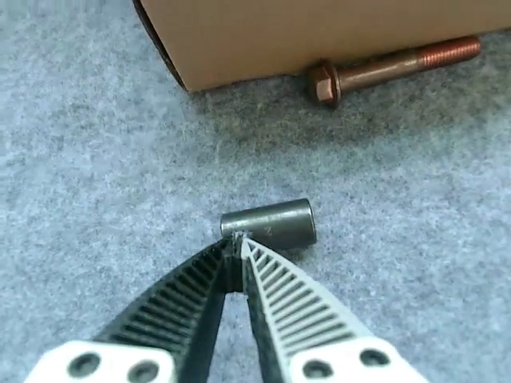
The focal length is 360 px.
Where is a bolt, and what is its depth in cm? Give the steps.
Location: (395, 63)
Edge pixels: (309, 87), (462, 61)
Apparent size = √((462 − 309)² + (87 − 61)²) = 155 px
Actual size ≈ 6.7 cm
Depth = focal length × actual size ÷ apparent size = 360 × 6.7 ÷ 155 = 15.6 cm
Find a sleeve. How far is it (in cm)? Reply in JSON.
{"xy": [269, 224], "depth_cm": 13.1}
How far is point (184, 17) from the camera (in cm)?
11.9
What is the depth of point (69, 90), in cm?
17.4
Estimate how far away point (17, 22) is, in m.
0.19
